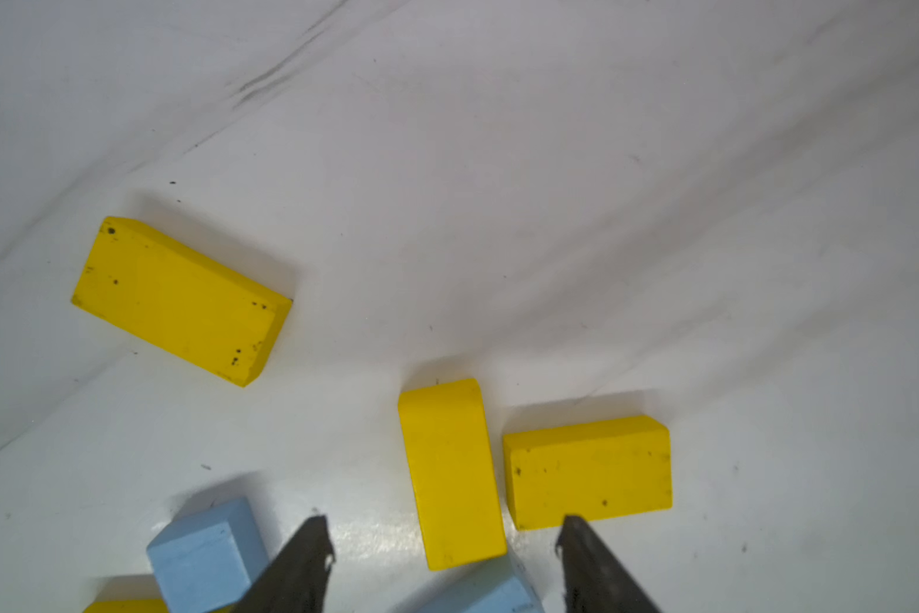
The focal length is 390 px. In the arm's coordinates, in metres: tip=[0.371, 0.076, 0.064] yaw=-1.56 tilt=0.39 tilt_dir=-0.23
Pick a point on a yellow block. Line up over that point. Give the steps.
Yellow block: pixel (151, 285)
Going straight down, the gripper lands at: (431, 460)
Error right in the picture ≈ -0.091 m
Error up in the picture ≈ 0.057 m
Picture right, in the arm's axes = (cos(yaw), sin(yaw)) = (cos(-1.56), sin(-1.56)) = (0.011, -1.000)
Picture up, in the arm's axes = (-sin(yaw), cos(yaw)) = (1.000, 0.011)
Move = error right × picture right + error up × picture up = -0.091 × (0.011, -1.000) + 0.057 × (1.000, 0.011) = (0.056, 0.092) m
New position = tip + move = (0.371, 0.076) + (0.056, 0.092) = (0.427, 0.168) m
Length of the move = √(0.056² + 0.092²) = 0.108 m
Lined up before the move (within 0.02 m)? 0.108 ≥ 0.02, so no
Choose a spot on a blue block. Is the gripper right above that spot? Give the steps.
Blue block: pixel (205, 552)
Going straight down, the gripper lands at: (431, 460)
Error right in the picture ≈ -0.078 m
Error up in the picture ≈ -0.030 m
Picture right, in the arm's axes = (cos(yaw), sin(yaw)) = (cos(-1.56), sin(-1.56)) = (0.011, -1.000)
Picture up, in the arm's axes = (-sin(yaw), cos(yaw)) = (1.000, 0.011)
Move = error right × picture right + error up × picture up = -0.078 × (0.011, -1.000) + (-0.030) × (1.000, 0.011) = (-0.031, 0.078) m
New position = tip + move = (0.371, 0.076) + (-0.031, 0.078) = (0.340, 0.154) m
Length of the move = √((-0.031)² + 0.078²) = 0.084 m
Lined up (within 0.02 m)? 0.084 ≥ 0.02, so no
